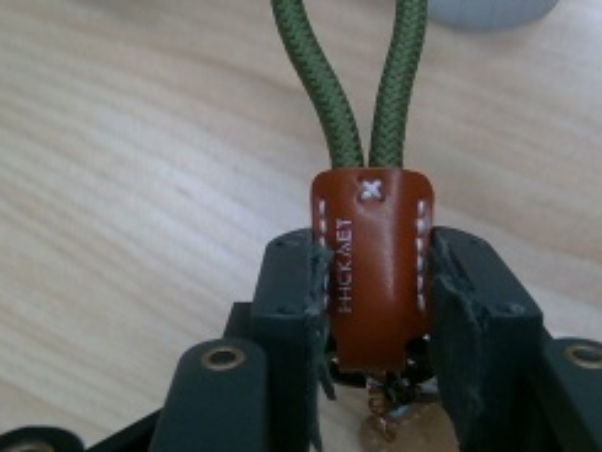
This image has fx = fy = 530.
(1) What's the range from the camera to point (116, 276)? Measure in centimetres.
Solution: 15.3
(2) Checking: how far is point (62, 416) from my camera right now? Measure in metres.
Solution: 0.138
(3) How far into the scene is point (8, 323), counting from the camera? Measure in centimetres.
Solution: 15.1
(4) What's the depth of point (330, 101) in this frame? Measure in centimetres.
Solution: 10.6
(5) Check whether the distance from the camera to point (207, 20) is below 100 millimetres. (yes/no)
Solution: no
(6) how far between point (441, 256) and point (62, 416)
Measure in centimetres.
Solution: 10.6
